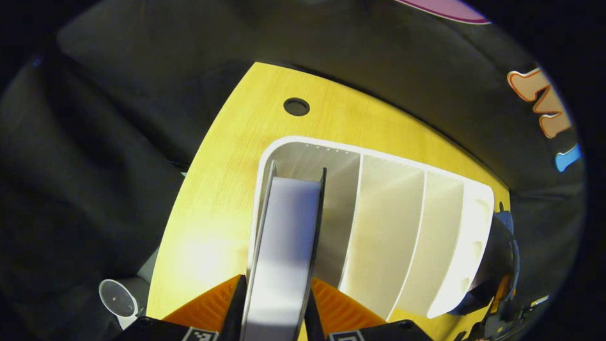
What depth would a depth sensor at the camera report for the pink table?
I don't see a pink table.
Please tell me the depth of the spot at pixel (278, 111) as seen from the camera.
roughly 16.5 in
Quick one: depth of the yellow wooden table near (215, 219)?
roughly 11.5 in
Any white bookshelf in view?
yes
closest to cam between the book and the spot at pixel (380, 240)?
the book
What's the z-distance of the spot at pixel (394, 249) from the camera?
roughly 8.6 in
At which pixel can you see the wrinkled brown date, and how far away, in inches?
I don't see a wrinkled brown date.
